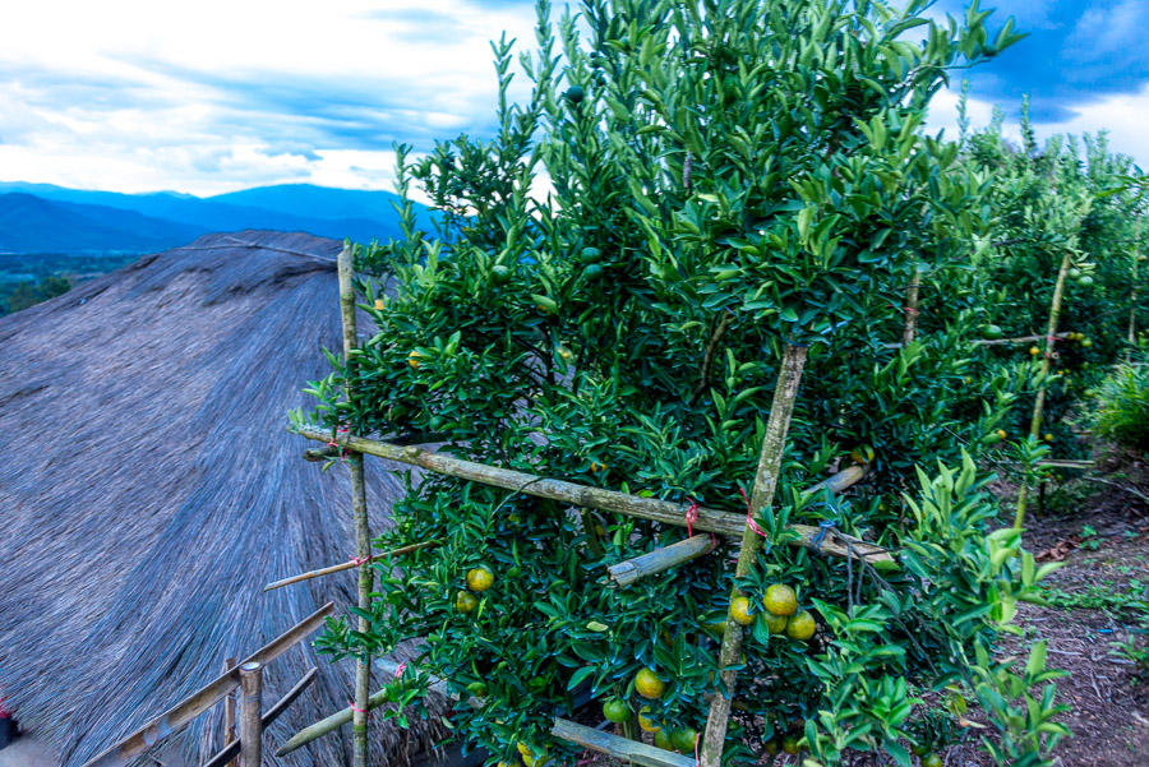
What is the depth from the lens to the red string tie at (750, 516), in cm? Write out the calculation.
Edges: (740, 487), (764, 537)
Real size across the line of sight ~ 14.7 cm
Apparent size = sqrt((764 - 740)**2 + (537 - 487)**2) = 55 px
Focal length ~ 670 px
Distance = focal length * real size / apparent size = 670 * 14.7 / 55 = 179.1 cm
